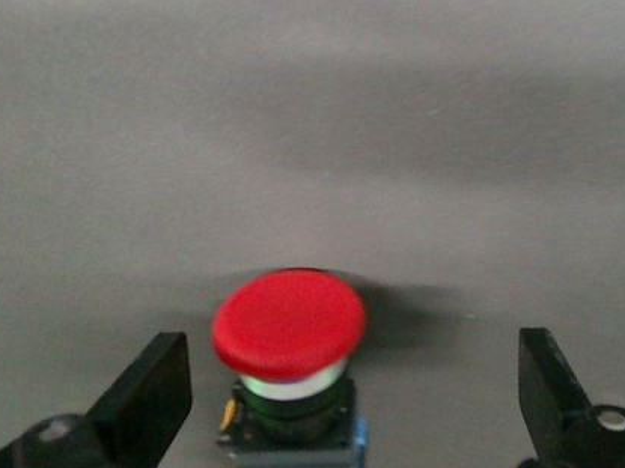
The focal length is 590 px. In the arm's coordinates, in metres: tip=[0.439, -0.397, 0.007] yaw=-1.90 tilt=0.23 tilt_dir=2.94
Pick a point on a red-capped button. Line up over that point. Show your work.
Red-capped button: pixel (289, 324)
Going straight down, the gripper lands at: (356, 369)
Offset right in the picture: about -0.016 m
Offset up in the picture: about 0.022 m
Picture right, in the arm's axes = (cos(yaw), sin(yaw)) = (cos(-1.90), sin(-1.90)) = (-0.323, -0.946)
Picture up, in the arm's axes = (-sin(yaw), cos(yaw)) = (0.946, -0.323)
Move = offset right * picture right + offset up * picture up = -0.016 * (-0.323, -0.946) + 0.022 * (0.946, -0.323) = (0.026, 0.008) m
Goal = tip + move = (0.439, -0.397) + (0.026, 0.008) = (0.465, -0.389) m
Length of the move = sqrt(0.026^2 + 0.008^2) = 0.027 m
Already lined up (within 0.02 m)? 0.027 >= 0.02, so no
